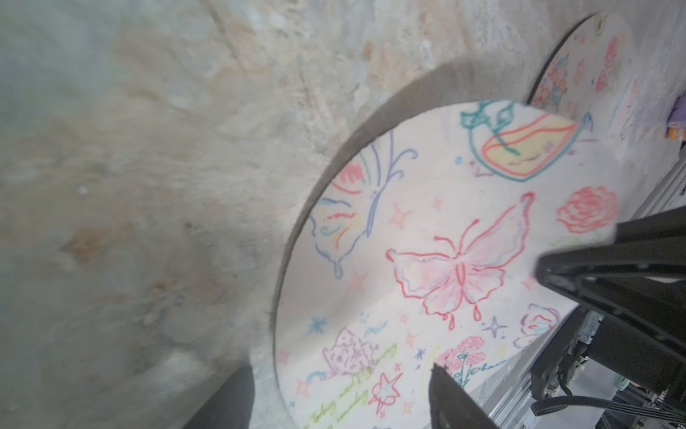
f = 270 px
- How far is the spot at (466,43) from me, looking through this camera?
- approximately 4.1 in
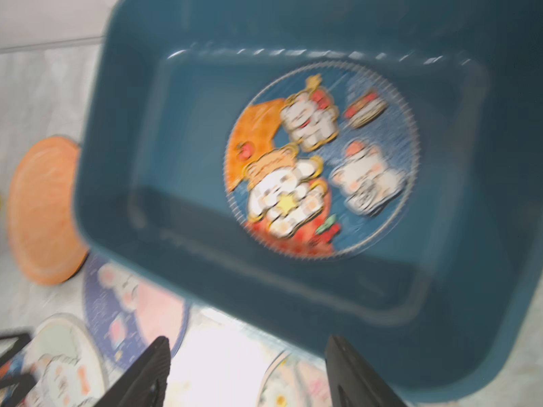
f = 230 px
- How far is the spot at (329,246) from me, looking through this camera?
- approximately 8.6 in
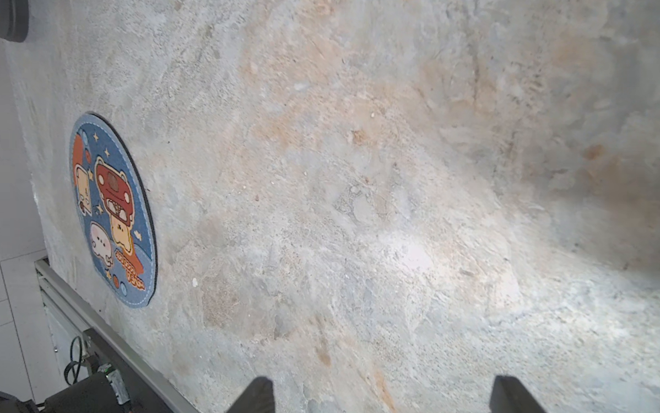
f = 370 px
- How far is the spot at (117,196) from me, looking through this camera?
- approximately 15.1 in
